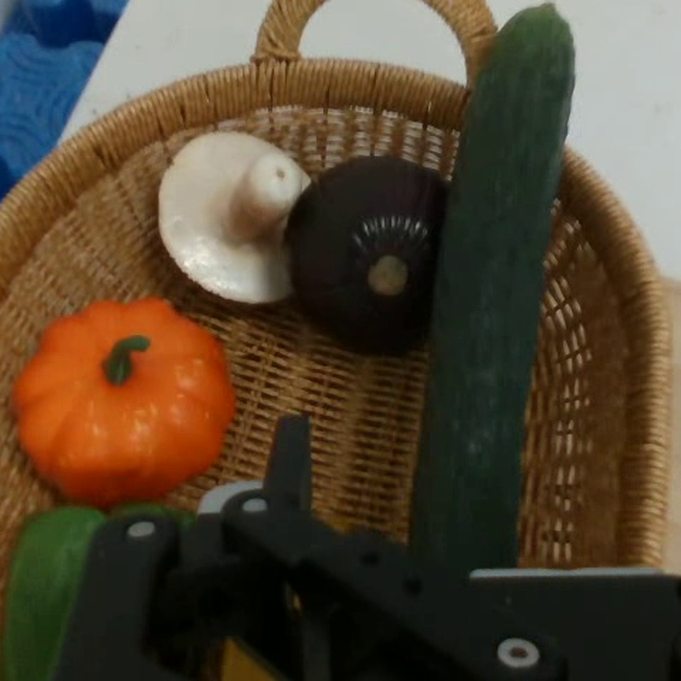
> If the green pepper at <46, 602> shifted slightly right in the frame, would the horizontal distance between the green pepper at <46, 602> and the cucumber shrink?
Yes.
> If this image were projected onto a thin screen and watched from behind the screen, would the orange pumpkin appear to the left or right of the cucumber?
Right.
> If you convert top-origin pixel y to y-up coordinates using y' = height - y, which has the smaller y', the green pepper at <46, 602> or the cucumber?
The green pepper.
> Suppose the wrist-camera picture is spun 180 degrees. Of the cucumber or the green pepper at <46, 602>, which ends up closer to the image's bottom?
The cucumber.
